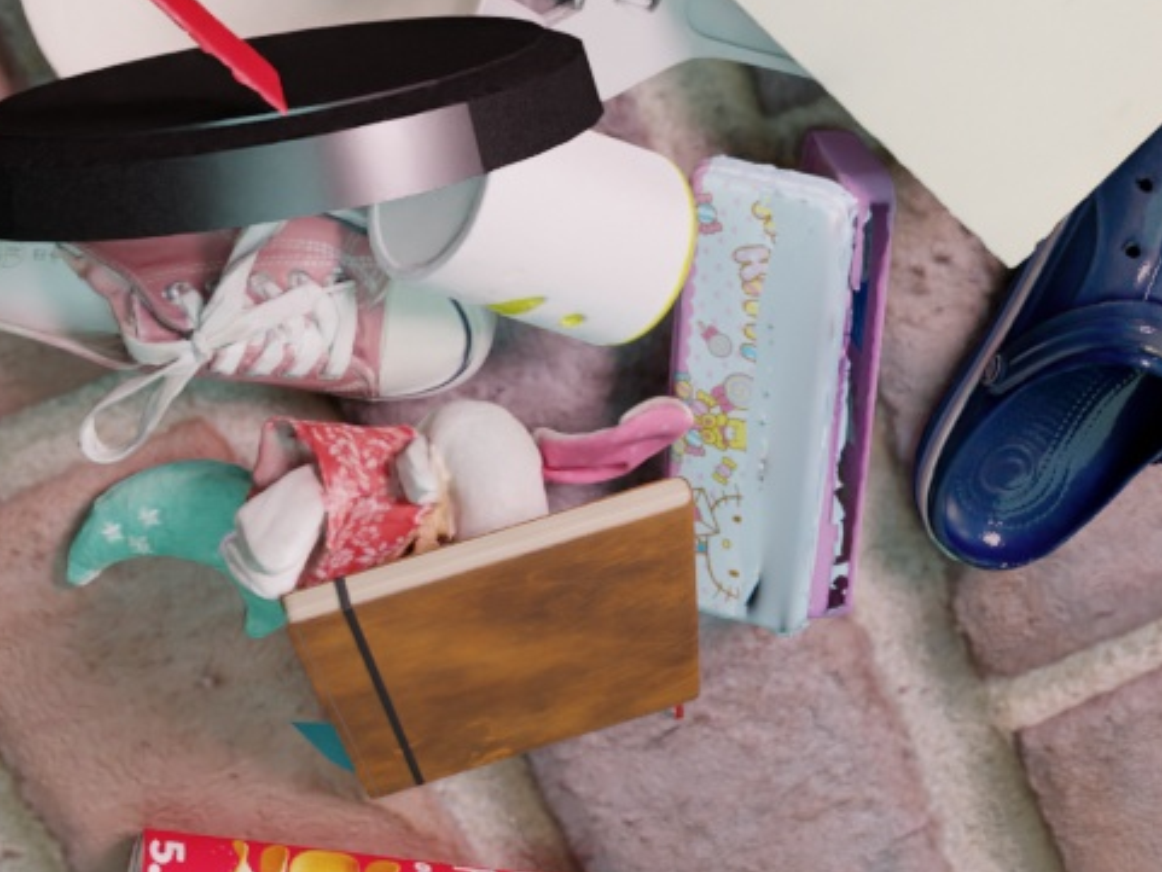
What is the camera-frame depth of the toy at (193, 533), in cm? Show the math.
Edges: (68, 547), (284, 623)
Physical size parallel to the image plane ~ 9.9 cm
Apparent size = sqrt((284 - 68)**2 + (623 - 547)**2) = 229 px
Focal length ~ 2220 px
Distance from the camera = focal length * physical size / apparent size = 2220 * 9.9 / 229 = 96.0 cm
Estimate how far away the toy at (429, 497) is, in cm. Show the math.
Edges: (221, 544), (683, 402)
Physical size parallel to the image plane ~ 19.8 cm
Apparent size = sqrt((683 - 221)**2 + (544 - 402)**2) = 483 px
Distance from the camera = focal length * physical size / apparent size = 2220 * 19.8 / 483 = 91.0 cm
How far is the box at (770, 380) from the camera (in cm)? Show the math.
Edges: (814, 129), (760, 628)
Physical size parallel to the image plane ~ 21.3 cm
Apparent size = sqrt((814 - 760)**2 + (628 - 129)**2) = 502 px
Distance from the camera = focal length * physical size / apparent size = 2220 * 21.3 / 502 = 94.2 cm
